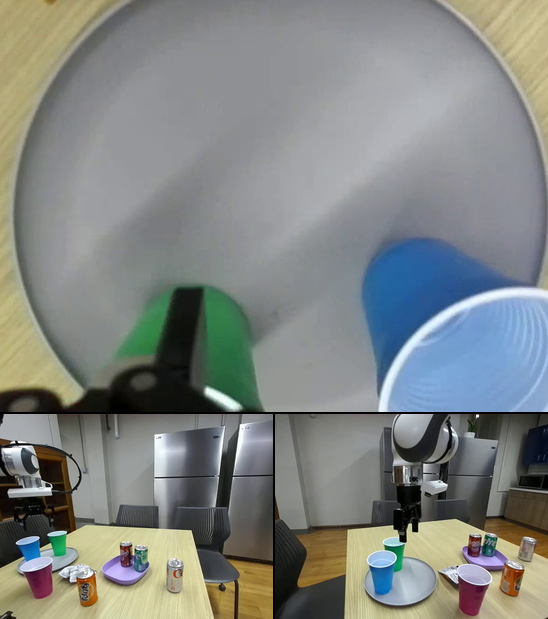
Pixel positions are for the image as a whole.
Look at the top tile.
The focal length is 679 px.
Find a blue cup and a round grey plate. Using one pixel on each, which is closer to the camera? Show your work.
Blue cup: at (420, 289), depth ≈ 27.3 cm
Round grey plate: at (273, 113), depth ≈ 32.3 cm
Compare the depths: 27.3 < 32.3
Closer to the camera: blue cup
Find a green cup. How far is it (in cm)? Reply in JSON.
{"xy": [228, 335], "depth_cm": 30.4}
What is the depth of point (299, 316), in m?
0.35
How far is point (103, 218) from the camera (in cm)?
33.6
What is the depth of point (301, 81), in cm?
31.9
